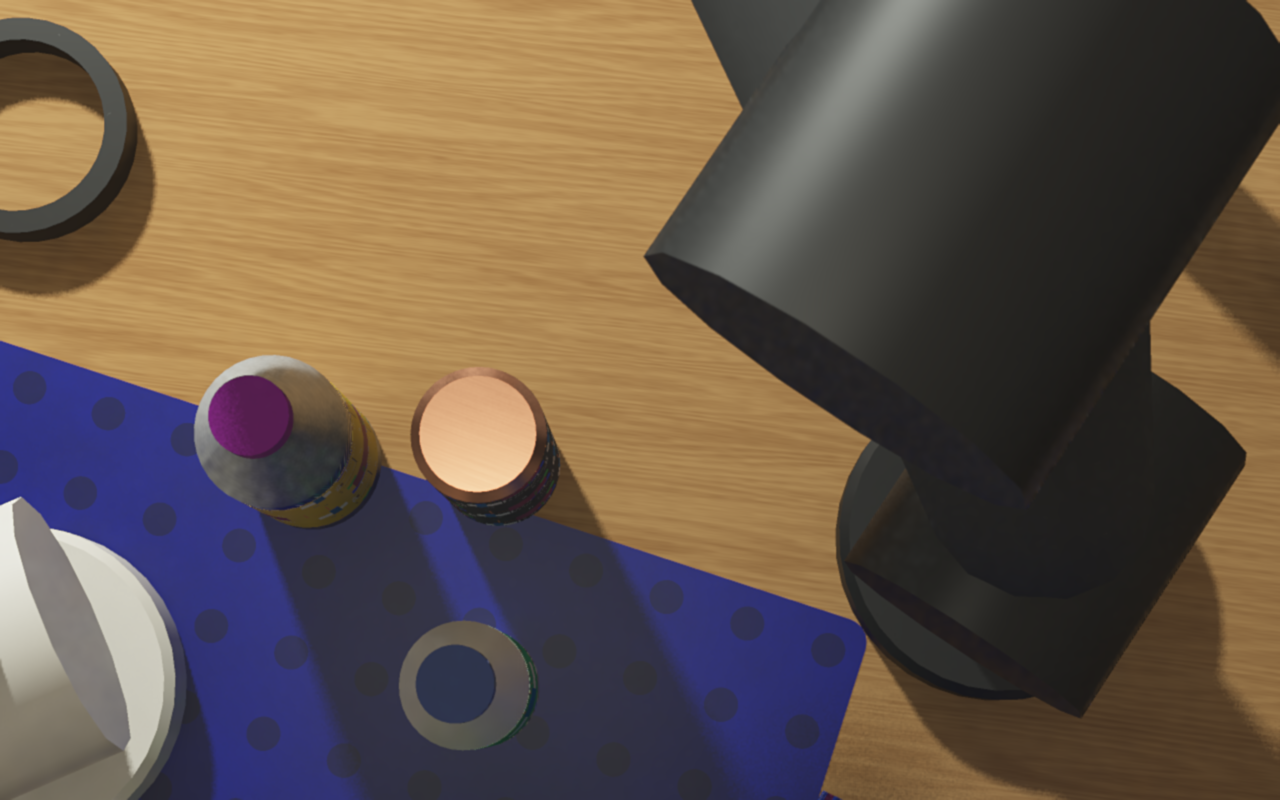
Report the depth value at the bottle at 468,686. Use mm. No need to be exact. 1019 mm.
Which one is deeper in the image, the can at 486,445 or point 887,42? The can at 486,445.
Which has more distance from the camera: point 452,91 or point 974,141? Point 452,91.
